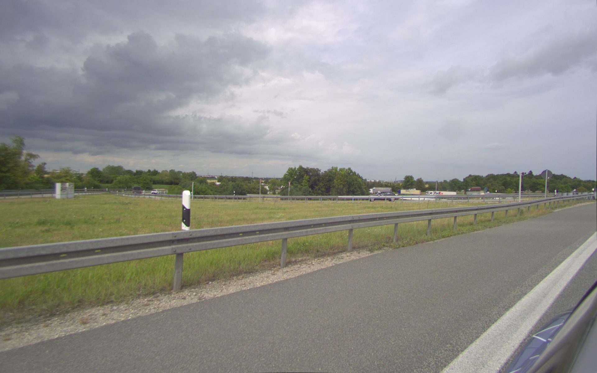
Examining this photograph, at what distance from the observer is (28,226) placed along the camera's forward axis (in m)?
10.6

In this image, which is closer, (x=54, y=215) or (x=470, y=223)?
(x=470, y=223)

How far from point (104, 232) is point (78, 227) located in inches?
55.1

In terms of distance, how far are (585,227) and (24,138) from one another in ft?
262

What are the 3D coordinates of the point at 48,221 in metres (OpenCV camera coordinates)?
(-9.22, 1.39, 11.57)

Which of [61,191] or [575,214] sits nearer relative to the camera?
[575,214]

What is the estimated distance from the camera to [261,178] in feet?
133

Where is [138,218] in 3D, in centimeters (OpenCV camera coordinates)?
(-676, 151, 1340)

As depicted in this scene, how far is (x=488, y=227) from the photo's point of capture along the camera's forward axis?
11.2 meters

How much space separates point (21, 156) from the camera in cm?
5919

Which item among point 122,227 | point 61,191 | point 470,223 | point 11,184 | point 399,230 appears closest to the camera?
point 399,230

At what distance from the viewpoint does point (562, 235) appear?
31.1 ft

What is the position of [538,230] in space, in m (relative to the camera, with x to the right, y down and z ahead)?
(8.33, 1.57, 10.56)

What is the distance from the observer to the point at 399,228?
1008cm

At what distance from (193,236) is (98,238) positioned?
8.22ft

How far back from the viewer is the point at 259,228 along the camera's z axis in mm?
10794

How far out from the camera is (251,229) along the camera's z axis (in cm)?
1038

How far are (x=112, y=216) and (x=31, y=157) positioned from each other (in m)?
65.7

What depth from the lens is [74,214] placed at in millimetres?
14296

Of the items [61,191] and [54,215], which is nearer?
[54,215]

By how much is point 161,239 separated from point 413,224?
26.1ft

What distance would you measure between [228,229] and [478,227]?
28.9ft

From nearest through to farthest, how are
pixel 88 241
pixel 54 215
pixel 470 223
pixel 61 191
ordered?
pixel 88 241 → pixel 470 223 → pixel 54 215 → pixel 61 191
